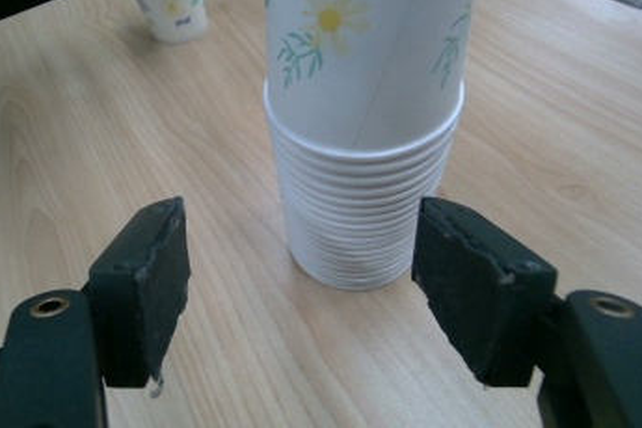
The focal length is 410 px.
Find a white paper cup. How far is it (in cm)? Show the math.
Location: (170, 0)
Endpoints: (142, 12), (205, 12)
Size in pixels = 205 − 142 = 63 px
Actual size ≈ 5.6 cm
Depth = focal length × actual size / size in pixels = 410 × 5.6 / 63 = 36.4 cm
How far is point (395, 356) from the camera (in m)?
0.189
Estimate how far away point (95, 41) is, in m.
0.402
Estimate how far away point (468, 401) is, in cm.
17.4
